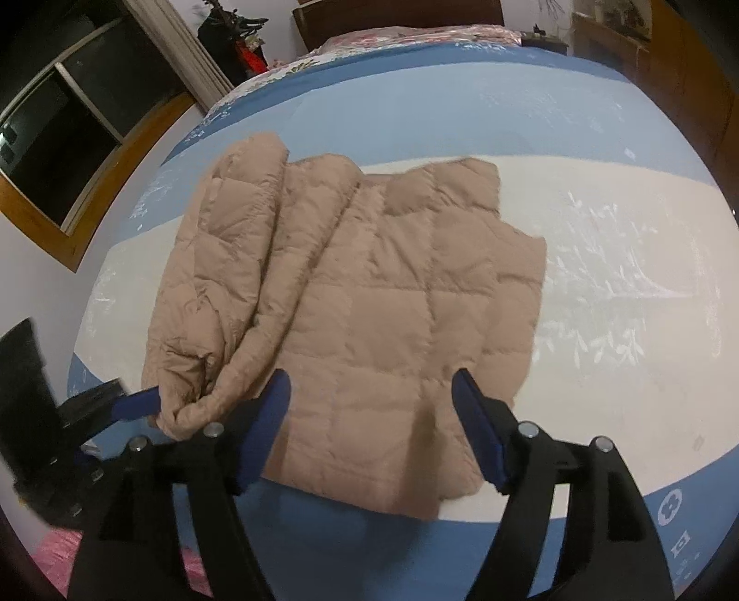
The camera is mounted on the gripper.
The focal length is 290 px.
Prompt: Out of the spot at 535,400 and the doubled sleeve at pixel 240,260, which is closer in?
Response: Pretty sure it's the spot at 535,400.

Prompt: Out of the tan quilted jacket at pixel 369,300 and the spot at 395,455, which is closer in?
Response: Pretty sure it's the spot at 395,455.

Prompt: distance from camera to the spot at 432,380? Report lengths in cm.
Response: About 17.1 cm.

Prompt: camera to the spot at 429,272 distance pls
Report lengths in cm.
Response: The camera is 19.2 cm from the spot at 429,272.

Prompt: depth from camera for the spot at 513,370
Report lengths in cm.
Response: The spot at 513,370 sits about 16.6 cm away.

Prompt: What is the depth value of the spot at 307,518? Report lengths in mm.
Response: 179 mm from the camera.

